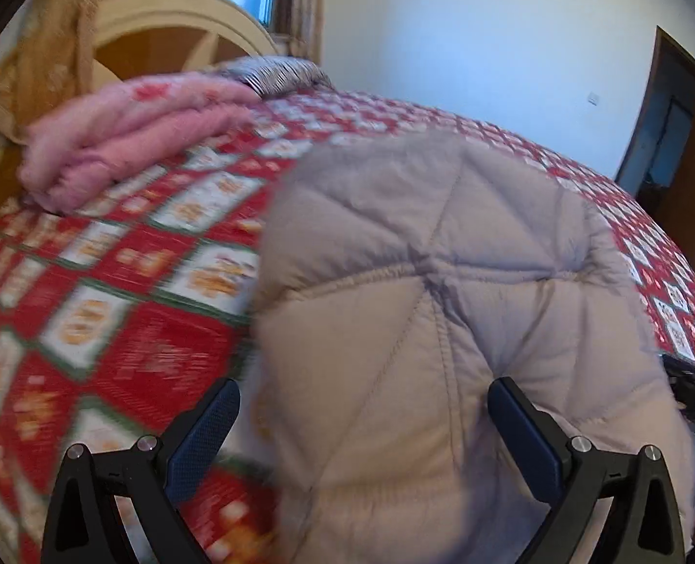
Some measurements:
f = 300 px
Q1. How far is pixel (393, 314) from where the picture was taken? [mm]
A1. Roughly 102 mm

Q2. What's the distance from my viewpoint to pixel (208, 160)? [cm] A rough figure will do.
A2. Roughly 46 cm

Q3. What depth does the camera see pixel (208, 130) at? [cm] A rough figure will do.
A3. Roughly 53 cm

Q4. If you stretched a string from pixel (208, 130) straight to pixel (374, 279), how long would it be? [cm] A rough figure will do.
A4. Roughly 61 cm

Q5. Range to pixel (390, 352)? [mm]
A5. Roughly 96 mm

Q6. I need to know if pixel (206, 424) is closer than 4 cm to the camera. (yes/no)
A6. No

